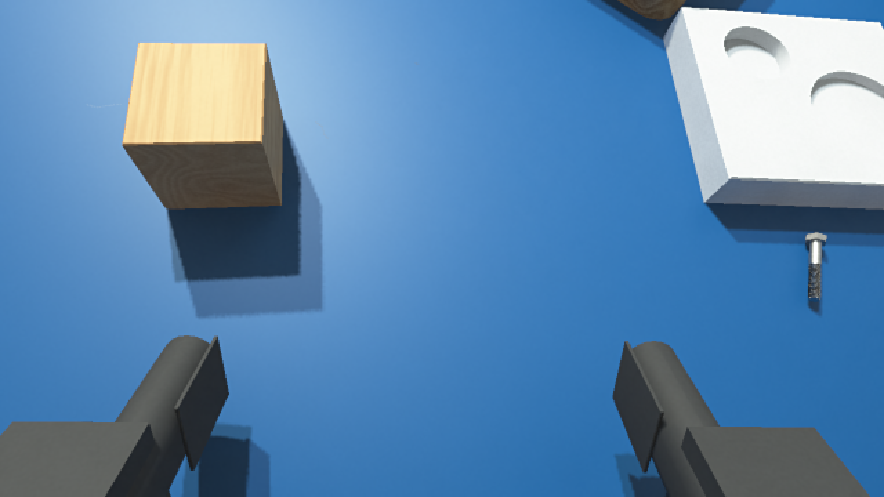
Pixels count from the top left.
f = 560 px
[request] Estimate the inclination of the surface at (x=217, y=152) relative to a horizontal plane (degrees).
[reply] 90
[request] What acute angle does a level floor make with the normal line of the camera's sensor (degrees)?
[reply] 64
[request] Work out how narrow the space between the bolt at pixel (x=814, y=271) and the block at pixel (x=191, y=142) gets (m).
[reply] 0.142
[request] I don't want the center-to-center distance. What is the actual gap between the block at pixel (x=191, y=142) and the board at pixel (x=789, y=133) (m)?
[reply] 0.118
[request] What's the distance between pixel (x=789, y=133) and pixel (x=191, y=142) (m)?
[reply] 0.157
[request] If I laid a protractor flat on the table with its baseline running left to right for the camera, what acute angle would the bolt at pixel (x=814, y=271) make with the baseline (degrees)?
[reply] 72
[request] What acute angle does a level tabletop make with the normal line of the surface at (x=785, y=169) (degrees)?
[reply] 90
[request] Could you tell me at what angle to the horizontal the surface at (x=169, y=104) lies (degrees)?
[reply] 0
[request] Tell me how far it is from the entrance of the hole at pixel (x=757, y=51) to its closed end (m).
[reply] 0.005
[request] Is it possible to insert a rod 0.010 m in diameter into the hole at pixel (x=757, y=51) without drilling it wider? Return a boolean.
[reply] true
